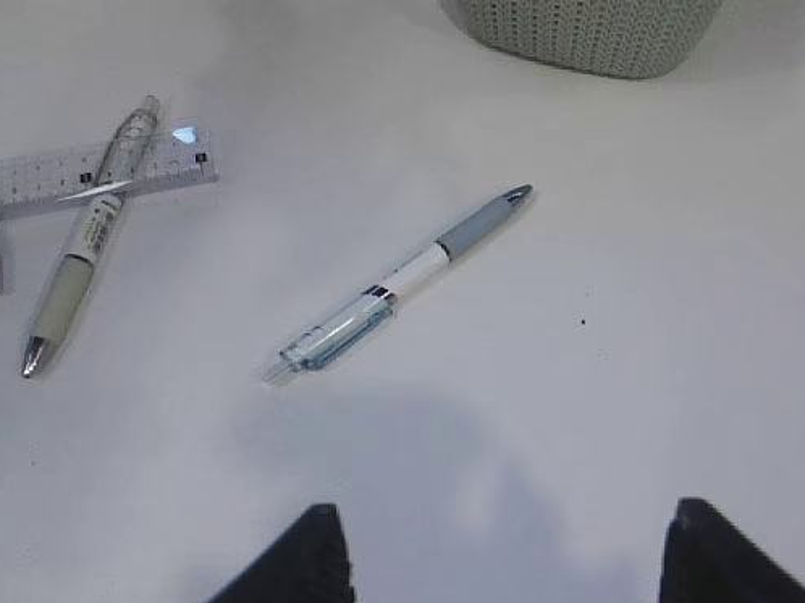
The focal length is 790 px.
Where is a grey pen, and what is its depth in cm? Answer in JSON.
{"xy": [319, 346], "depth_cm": 32.7}
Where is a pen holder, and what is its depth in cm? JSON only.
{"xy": [624, 39], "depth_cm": 38.0}
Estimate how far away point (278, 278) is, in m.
0.350
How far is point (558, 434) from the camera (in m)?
0.324
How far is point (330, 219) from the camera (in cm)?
36.5
